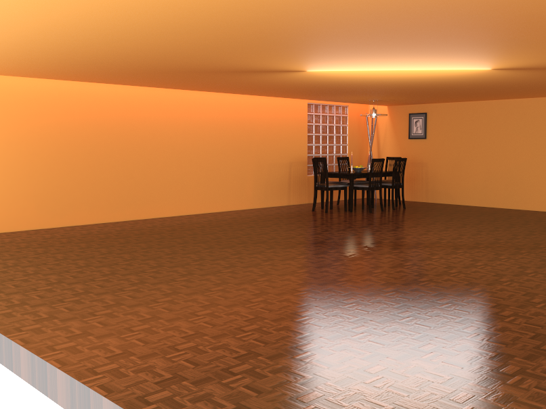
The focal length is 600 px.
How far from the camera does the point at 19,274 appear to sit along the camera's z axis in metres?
4.66

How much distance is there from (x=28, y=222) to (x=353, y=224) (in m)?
3.88

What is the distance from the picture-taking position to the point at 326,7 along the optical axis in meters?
3.15

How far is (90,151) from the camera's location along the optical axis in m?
7.52

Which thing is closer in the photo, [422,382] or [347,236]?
[422,382]

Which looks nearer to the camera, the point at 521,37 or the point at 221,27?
the point at 221,27

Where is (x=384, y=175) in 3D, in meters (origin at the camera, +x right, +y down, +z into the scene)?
(1.75, -0.46, 9.39)

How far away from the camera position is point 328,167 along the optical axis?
10.6m

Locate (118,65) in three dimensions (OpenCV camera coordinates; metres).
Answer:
(-1.41, -1.27, 5.49)

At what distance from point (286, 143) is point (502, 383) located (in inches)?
298

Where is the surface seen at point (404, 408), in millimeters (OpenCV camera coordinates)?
(491, 766, 2249)

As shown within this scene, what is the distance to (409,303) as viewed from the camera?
148 inches

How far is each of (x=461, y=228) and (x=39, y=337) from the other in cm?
527

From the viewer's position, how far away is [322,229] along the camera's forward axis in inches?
278

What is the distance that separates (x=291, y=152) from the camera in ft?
32.5

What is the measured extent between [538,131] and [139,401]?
8.21m

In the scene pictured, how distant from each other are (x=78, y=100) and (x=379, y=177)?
4376mm

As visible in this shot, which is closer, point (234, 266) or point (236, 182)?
point (234, 266)

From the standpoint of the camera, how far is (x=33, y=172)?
7.06 m

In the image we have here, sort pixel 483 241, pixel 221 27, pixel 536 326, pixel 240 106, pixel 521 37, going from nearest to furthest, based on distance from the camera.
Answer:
pixel 536 326 < pixel 221 27 < pixel 521 37 < pixel 483 241 < pixel 240 106

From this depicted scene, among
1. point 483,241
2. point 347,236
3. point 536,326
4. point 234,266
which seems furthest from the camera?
point 347,236

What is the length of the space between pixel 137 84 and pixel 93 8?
4021 mm

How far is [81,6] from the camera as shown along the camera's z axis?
3176 mm
